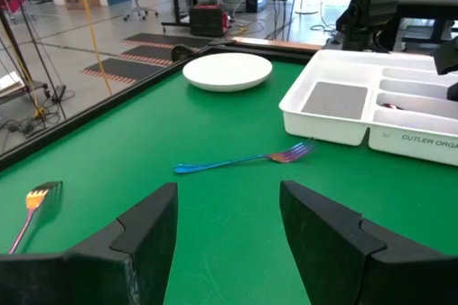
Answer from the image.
Input: Measure how far the fork seen at (287, 156) is from the gripper's fingertips. [cm] Leave out the unit.
Output: 33.1
Input: you're the gripper. is the teal handle less than 20 centimetres from your fingertips? (Y/N)
Output: N
